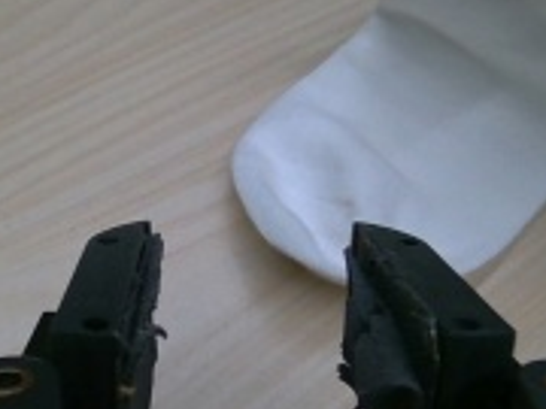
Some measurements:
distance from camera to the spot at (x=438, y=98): 20.5 cm
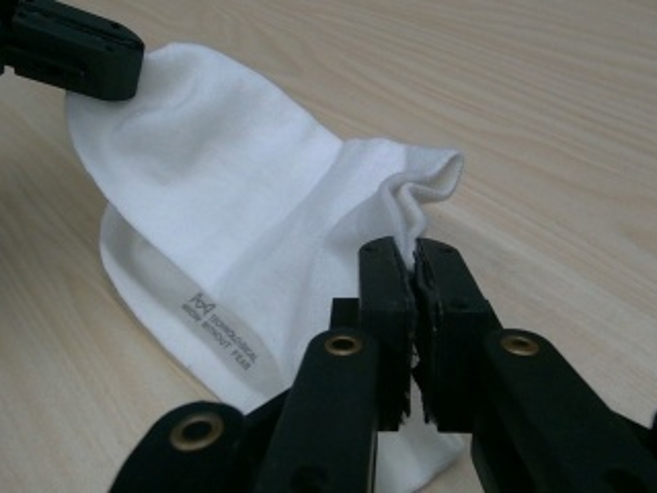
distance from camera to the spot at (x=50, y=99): 30.4 cm
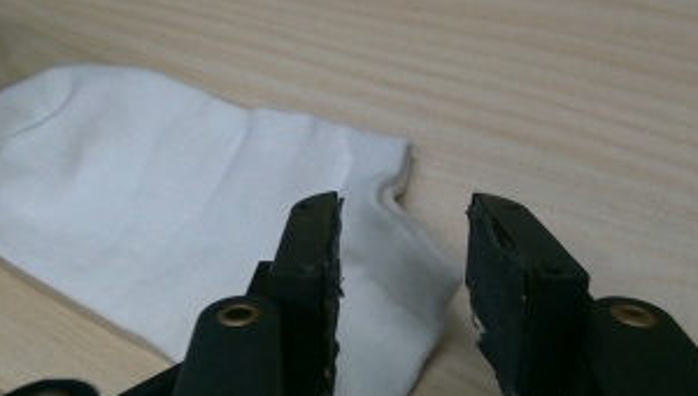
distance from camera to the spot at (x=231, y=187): 16.2 cm
